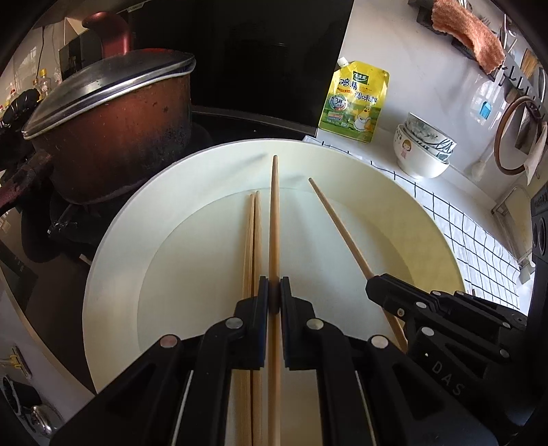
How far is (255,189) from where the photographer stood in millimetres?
220

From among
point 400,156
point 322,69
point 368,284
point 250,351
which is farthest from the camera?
point 400,156

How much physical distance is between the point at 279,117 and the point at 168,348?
0.418 meters

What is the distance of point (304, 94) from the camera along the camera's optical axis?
0.326 meters

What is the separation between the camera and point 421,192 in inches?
12.32

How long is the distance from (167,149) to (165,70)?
0.072m

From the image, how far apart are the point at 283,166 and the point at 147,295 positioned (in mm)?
176

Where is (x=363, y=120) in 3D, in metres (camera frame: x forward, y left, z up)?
(0.372, -0.189, 0.231)

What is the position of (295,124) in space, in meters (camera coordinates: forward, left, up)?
(0.378, -0.043, 0.211)

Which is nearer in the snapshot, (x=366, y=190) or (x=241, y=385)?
(x=241, y=385)

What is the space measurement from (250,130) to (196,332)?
342mm

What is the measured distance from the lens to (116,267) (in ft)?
0.368

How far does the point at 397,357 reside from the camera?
0.054 m

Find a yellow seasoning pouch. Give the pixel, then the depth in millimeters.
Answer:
[354,100], 352 millimeters

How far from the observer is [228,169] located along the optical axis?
0.624 feet

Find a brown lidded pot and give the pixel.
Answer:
[109, 116]

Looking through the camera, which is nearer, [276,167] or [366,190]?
[276,167]

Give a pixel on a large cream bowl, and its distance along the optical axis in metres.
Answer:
(112, 240), 0.108 metres

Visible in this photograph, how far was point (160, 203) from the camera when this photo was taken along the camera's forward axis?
5.94 inches

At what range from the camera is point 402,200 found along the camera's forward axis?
0.608 ft
